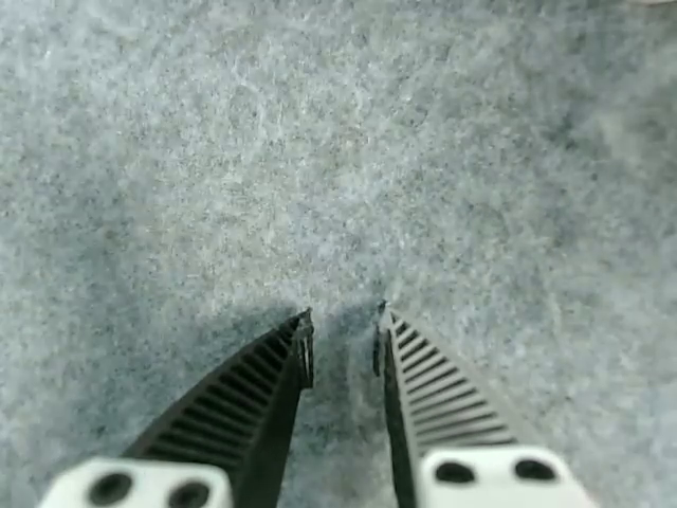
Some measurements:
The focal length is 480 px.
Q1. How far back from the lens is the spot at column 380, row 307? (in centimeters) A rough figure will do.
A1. 12 cm

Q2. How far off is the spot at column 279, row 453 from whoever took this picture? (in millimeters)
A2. 98 mm

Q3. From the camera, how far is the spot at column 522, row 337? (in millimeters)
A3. 113 mm

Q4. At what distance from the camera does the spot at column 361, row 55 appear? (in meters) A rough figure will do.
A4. 0.12 m

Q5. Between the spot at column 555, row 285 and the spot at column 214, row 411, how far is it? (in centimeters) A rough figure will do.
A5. 8 cm

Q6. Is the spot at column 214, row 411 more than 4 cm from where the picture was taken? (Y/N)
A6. Y

